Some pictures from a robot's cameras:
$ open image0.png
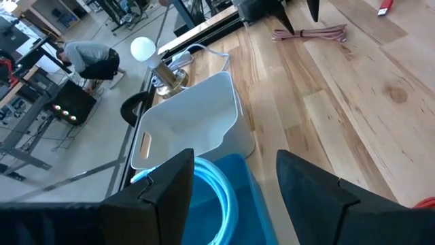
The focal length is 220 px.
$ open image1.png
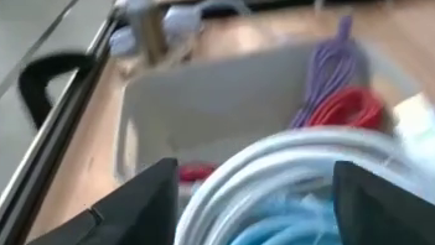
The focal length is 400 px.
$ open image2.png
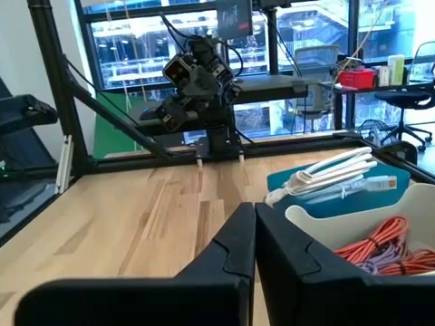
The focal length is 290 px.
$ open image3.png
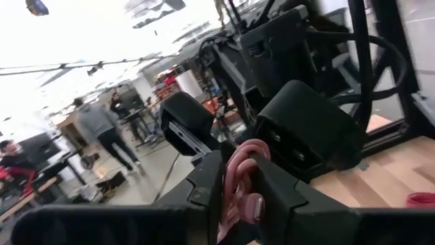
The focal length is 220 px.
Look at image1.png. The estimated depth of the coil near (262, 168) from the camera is 0.174m.
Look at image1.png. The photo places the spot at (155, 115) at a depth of 0.343m.
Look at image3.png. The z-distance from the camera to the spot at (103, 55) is 4.785m.
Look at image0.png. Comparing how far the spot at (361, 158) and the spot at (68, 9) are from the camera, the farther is the spot at (68, 9).
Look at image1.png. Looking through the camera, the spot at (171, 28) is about 0.543m away.
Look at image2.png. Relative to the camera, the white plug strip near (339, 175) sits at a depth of 0.366m.
